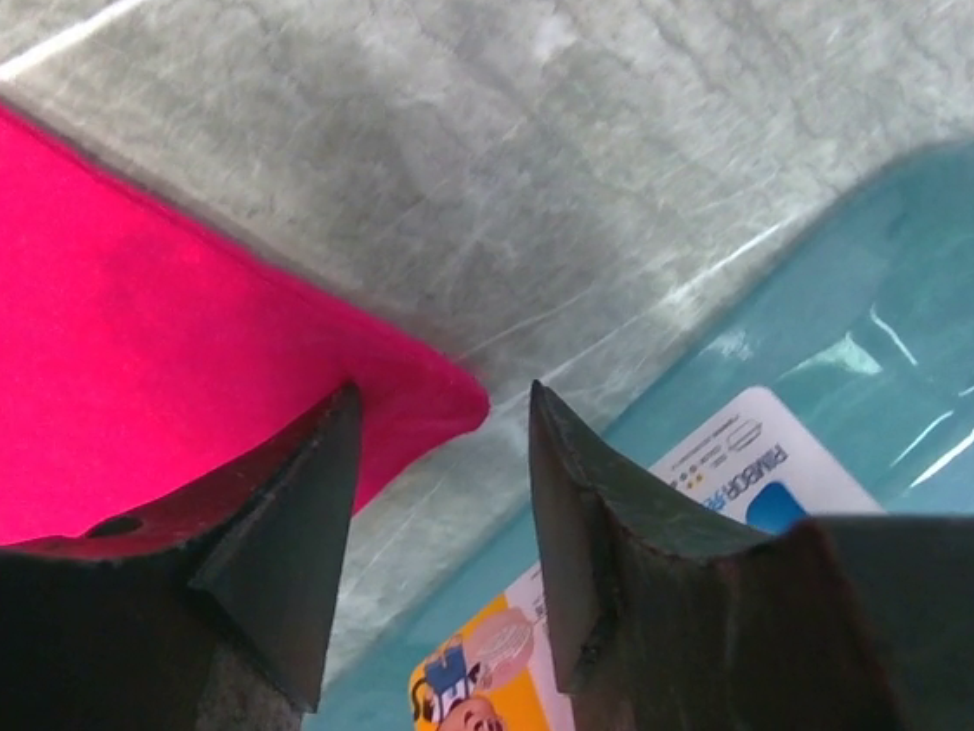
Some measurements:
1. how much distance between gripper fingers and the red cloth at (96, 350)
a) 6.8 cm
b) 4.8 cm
a
